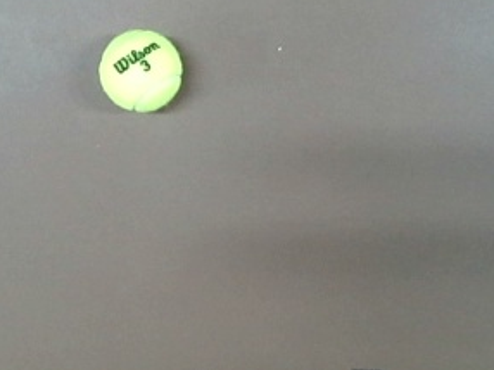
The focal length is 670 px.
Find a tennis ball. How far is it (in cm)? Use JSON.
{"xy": [142, 64], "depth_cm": 53.8}
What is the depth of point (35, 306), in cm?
62.5
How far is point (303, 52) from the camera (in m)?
0.599
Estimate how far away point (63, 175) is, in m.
0.611
